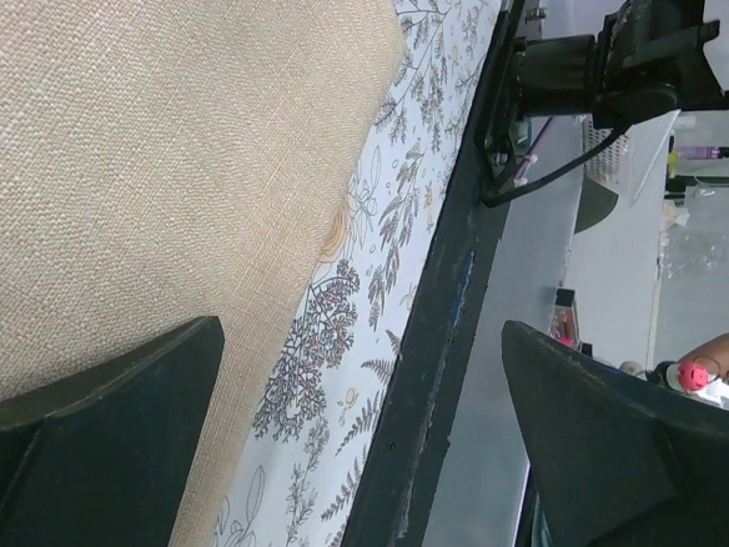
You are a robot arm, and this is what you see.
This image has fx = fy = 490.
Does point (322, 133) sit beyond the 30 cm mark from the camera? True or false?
false
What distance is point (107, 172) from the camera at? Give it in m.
0.115 m
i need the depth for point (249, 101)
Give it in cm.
15.0 cm
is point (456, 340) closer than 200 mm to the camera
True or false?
false
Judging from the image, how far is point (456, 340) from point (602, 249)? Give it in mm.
1839 mm
